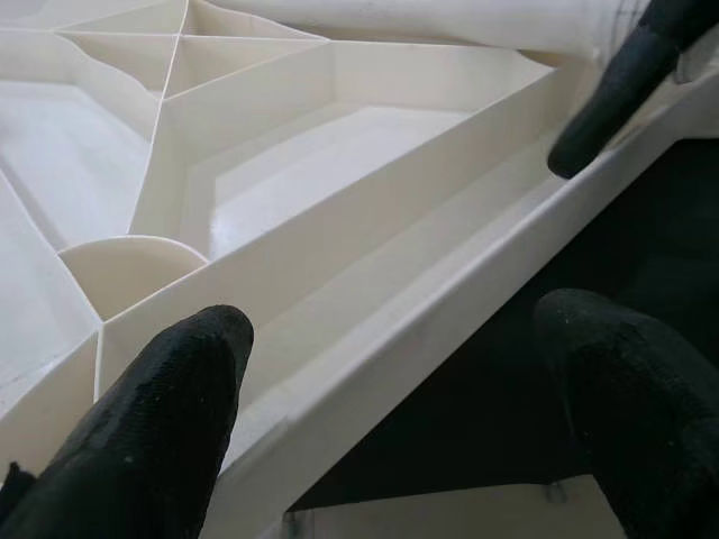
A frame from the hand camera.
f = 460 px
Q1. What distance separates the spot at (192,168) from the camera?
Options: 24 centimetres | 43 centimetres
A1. 24 centimetres

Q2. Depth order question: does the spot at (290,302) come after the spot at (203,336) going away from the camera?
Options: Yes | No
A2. Yes

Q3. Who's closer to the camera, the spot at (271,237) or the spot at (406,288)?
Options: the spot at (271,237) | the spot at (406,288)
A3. the spot at (271,237)

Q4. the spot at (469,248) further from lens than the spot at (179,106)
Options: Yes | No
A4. No

